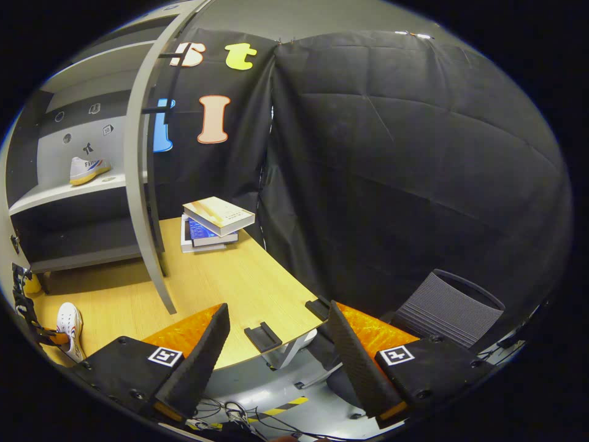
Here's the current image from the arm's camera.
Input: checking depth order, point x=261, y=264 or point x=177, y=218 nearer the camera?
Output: Point x=261, y=264
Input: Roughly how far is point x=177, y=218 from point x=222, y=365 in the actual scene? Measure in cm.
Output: About 77.5 centimetres
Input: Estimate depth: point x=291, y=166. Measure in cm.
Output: About 95.0 centimetres
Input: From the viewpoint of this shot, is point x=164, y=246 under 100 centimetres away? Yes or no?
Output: Yes
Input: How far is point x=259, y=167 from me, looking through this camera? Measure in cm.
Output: About 108.9 centimetres
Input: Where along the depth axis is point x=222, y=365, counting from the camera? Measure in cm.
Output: About 29.1 centimetres
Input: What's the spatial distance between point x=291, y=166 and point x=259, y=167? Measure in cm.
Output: About 24.0 centimetres
